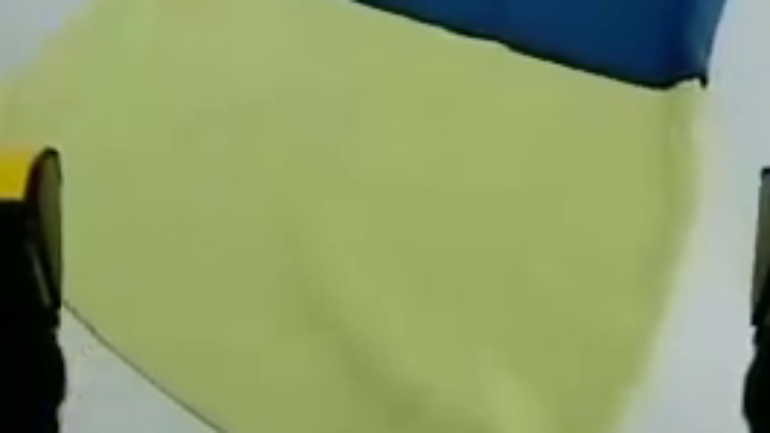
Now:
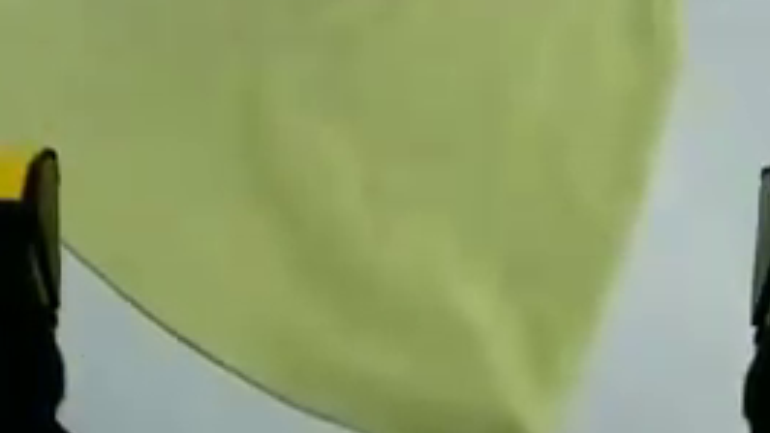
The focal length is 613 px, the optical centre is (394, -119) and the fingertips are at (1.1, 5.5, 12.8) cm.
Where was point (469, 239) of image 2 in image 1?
[498, 356]
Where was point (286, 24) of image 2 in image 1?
[323, 161]
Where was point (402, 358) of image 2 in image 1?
out of view
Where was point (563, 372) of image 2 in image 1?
out of view
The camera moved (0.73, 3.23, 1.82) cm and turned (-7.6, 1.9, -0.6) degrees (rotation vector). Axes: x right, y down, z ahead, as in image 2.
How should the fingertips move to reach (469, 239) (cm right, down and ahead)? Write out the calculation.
In image 1: (498, 356)
Lens distortion: too large to triangulate
Estimated depth ≈ 18.1 cm
Right of the camera ≈ 2.5 cm
Down from the camera ≈ 12.1 cm
Offset = (right, down, depth) − fingertips = (2.5, 12.1, 18.1) − (1.1, 5.5, 12.8) = (1.4, 6.6, 5.3) cm
Is that point where the fingertips would close? no
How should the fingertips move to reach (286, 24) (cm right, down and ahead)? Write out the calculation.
In image 1: (323, 161)
Lens distortion: too large to triangulate
Estimated depth ≈ 26.1 cm
Right of the camera ≈ -4.8 cm
Down from the camera ≈ 6.3 cm
Offset = (right, down, depth) − fingertips = (-4.8, 6.3, 26.1) − (1.1, 5.5, 12.8) = (-5.9, 0.8, 13.3) cm
Is that point where the fingertips would close? no
